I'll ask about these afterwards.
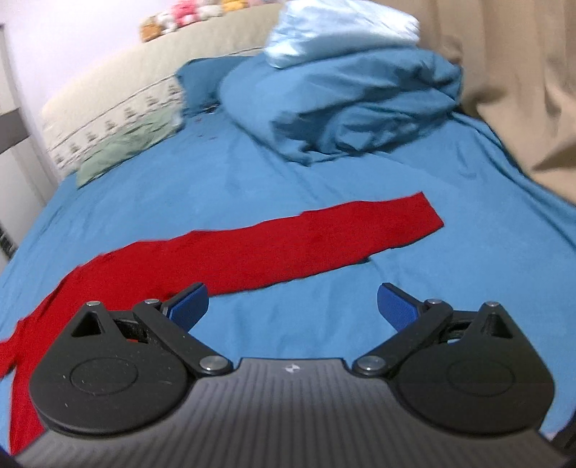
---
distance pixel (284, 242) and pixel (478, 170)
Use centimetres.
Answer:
39.1
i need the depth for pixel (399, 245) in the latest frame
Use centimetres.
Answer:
32.7
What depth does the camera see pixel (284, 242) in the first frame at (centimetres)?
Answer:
37.9
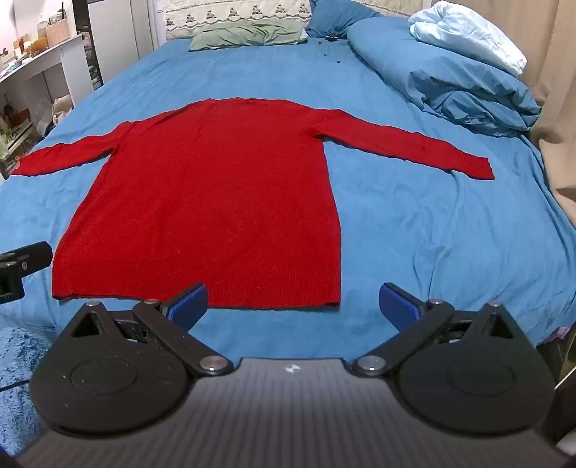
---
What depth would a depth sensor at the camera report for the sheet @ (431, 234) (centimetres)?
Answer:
26.0
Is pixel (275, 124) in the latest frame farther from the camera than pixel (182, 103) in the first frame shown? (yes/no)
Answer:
No
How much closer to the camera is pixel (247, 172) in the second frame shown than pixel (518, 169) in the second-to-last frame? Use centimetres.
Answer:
5.8
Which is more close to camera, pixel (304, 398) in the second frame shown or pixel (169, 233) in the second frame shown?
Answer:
pixel (304, 398) in the second frame shown
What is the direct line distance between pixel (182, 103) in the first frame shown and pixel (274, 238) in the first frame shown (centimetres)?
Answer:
135.7
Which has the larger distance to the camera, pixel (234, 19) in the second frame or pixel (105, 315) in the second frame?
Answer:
pixel (234, 19) in the second frame
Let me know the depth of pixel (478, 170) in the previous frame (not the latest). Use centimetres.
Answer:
41.3
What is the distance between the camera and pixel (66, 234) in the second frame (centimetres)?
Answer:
25.2
